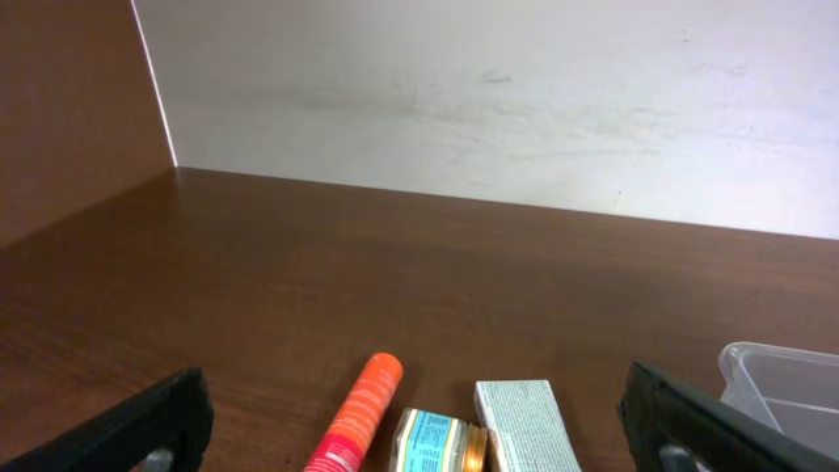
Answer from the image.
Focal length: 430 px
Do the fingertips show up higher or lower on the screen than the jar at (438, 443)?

Higher

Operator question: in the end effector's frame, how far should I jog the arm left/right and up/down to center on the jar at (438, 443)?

Right 1.0 centimetres; down 13.7 centimetres

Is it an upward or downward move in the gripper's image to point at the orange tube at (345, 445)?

Down

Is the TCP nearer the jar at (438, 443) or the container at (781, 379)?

The jar

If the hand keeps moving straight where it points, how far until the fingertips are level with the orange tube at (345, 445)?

9.5 centimetres

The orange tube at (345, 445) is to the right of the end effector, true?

No

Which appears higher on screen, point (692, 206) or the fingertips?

Point (692, 206)

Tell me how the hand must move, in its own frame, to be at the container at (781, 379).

Right 23.7 centimetres; down 13.3 centimetres; forward 13.7 centimetres

